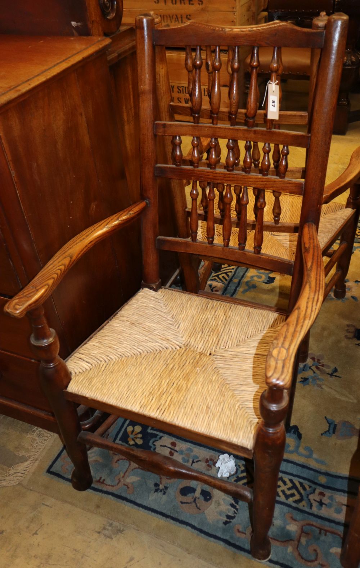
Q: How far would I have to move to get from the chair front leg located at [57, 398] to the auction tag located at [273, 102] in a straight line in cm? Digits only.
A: 84
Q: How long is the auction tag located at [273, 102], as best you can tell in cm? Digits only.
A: 8
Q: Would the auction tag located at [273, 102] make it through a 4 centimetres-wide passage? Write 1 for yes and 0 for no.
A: 1
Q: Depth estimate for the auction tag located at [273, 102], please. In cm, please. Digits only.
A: 164
